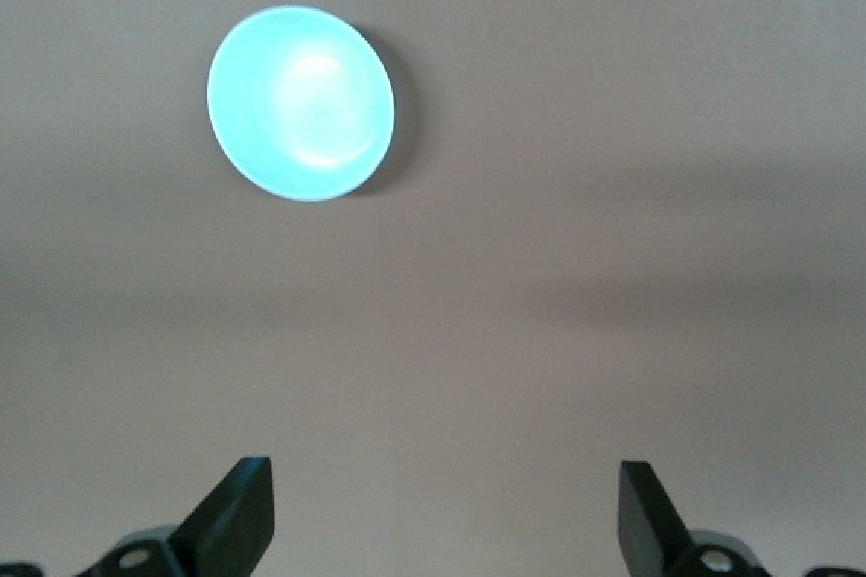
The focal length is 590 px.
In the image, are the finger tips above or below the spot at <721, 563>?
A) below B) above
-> B
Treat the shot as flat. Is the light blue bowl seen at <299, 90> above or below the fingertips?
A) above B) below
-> A
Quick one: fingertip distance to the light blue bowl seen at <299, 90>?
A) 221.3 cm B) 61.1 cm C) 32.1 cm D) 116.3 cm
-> C
